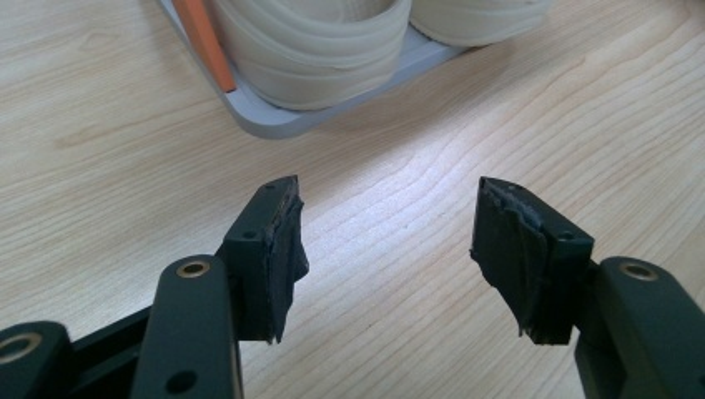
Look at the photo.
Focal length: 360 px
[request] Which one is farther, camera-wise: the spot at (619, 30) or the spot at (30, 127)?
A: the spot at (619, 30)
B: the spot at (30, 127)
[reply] A
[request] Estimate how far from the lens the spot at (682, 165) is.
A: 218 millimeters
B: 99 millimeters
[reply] A
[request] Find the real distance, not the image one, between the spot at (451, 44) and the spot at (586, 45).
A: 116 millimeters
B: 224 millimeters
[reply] A
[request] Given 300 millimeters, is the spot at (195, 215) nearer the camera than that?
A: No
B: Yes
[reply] B
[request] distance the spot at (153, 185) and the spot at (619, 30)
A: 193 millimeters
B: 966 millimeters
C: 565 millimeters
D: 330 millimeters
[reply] D
